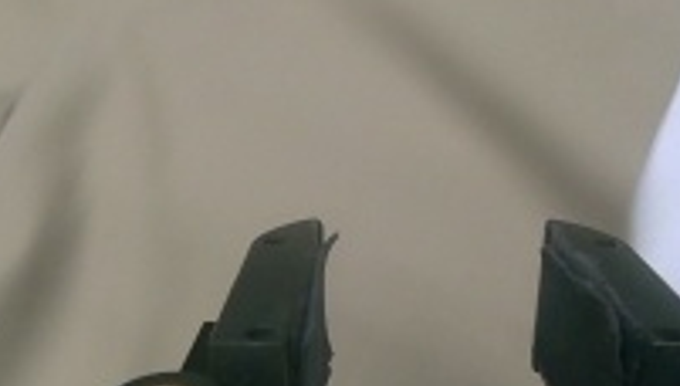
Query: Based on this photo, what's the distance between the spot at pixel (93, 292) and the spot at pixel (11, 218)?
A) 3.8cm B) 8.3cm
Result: A) 3.8cm
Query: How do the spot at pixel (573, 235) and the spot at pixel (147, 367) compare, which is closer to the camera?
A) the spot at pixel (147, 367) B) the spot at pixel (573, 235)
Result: B) the spot at pixel (573, 235)
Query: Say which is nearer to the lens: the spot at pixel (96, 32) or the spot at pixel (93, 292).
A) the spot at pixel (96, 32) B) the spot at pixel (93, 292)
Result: B) the spot at pixel (93, 292)
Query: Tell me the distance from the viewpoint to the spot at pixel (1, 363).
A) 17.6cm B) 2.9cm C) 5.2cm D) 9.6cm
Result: A) 17.6cm
